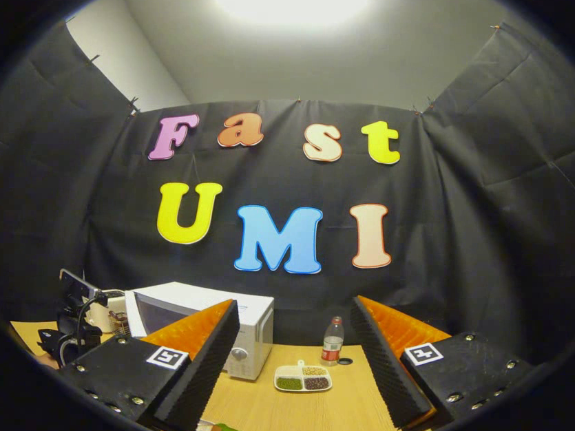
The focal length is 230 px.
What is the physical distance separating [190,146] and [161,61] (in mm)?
2016

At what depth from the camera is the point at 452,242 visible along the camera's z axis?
0.71 m

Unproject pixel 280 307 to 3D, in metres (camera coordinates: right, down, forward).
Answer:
(-0.028, 0.411, 0.805)

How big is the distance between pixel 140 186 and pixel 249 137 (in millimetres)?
642

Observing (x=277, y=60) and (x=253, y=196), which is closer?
(x=253, y=196)

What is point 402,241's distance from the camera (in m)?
0.83

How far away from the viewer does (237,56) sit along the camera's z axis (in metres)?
1.74

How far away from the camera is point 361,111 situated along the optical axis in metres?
1.02

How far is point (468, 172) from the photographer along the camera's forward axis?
638 mm

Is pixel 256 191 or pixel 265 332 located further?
pixel 256 191

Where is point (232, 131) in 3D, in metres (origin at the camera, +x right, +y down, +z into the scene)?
(-0.279, -0.478, 1.015)

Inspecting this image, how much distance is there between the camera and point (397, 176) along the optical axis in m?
0.90

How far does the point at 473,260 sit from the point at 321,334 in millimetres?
664

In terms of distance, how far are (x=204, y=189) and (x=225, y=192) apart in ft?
0.35

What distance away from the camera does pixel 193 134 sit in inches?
40.18

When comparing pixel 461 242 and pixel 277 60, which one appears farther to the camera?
pixel 277 60

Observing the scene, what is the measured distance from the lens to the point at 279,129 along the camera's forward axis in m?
1.01

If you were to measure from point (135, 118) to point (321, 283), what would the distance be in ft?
5.12

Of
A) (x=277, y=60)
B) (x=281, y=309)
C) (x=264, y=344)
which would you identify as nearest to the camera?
(x=264, y=344)

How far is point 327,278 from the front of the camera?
826mm

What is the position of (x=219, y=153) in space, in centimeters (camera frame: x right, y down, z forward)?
(-32.9, -33.7, 98.8)

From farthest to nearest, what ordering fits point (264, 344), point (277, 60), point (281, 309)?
point (277, 60), point (281, 309), point (264, 344)

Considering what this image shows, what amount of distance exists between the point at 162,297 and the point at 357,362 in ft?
2.14
